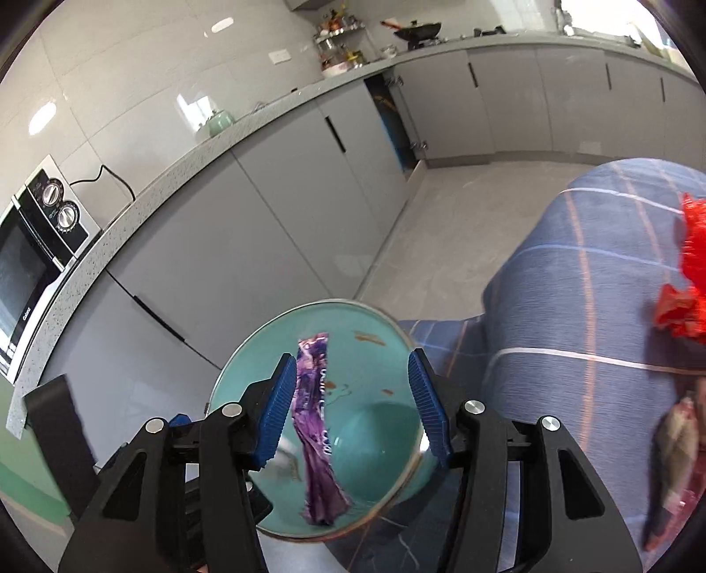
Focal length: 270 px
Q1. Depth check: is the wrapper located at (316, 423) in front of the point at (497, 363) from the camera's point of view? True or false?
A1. False.

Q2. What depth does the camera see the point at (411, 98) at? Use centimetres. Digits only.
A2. 128.5

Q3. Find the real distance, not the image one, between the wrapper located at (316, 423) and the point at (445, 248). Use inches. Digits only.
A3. 40.4

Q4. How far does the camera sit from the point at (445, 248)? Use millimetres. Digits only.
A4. 1108

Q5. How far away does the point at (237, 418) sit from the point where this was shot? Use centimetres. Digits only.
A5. 7.1

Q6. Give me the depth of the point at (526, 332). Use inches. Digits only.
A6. 5.7

